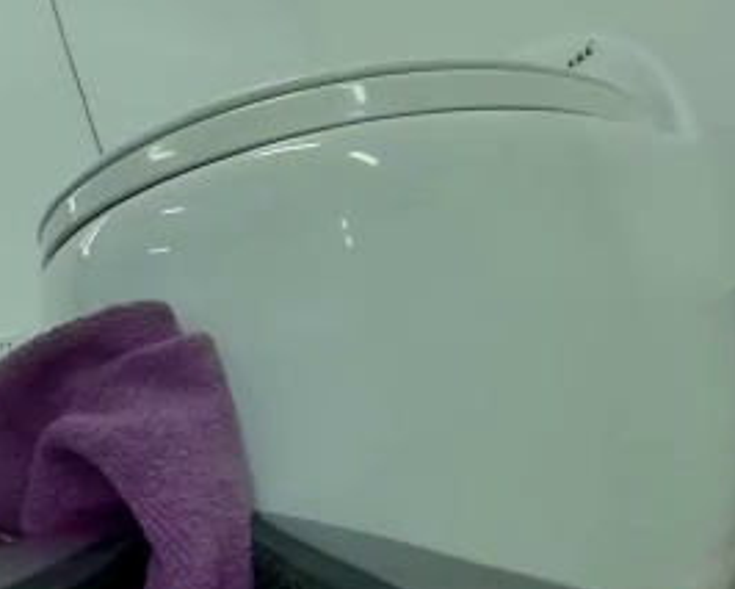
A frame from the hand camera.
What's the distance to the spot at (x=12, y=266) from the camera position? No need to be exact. Seen from the camera, the spot at (x=12, y=266) lies at a depth of 64 cm.
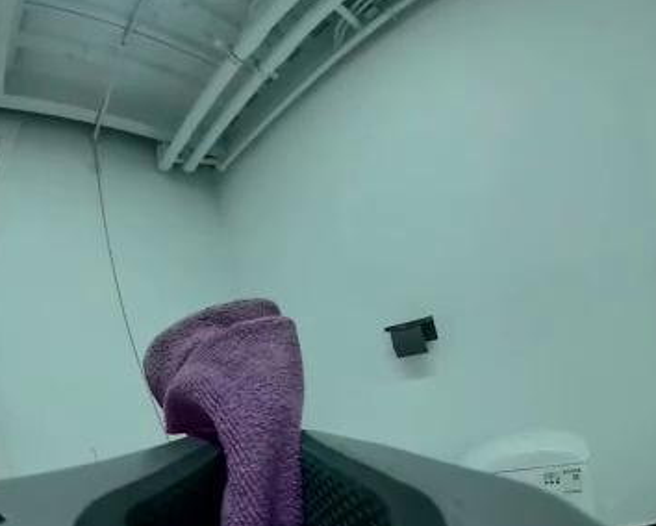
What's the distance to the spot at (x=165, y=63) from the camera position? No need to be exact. Seen from the camera, the spot at (x=165, y=63) lies at a depth of 143 cm.
